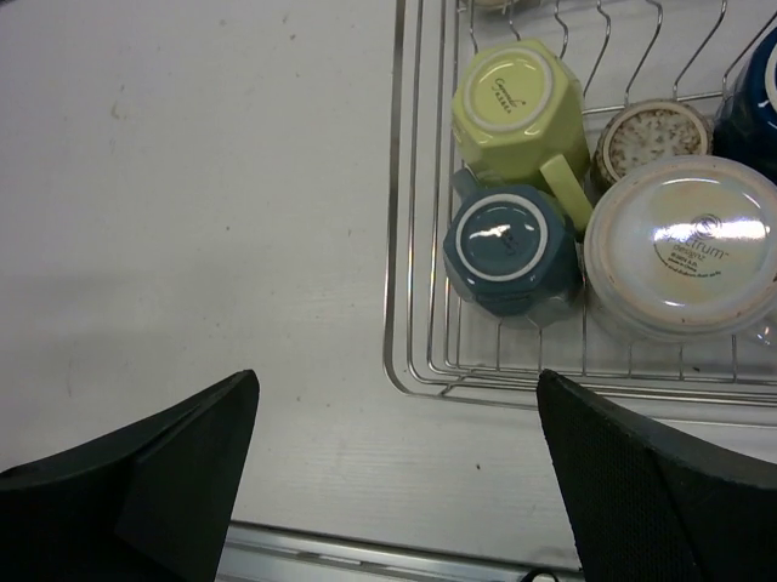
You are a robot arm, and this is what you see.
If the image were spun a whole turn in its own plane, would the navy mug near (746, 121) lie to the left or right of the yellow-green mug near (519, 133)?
Right.
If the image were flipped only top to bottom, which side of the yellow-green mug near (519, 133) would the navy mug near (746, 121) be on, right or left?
Right.
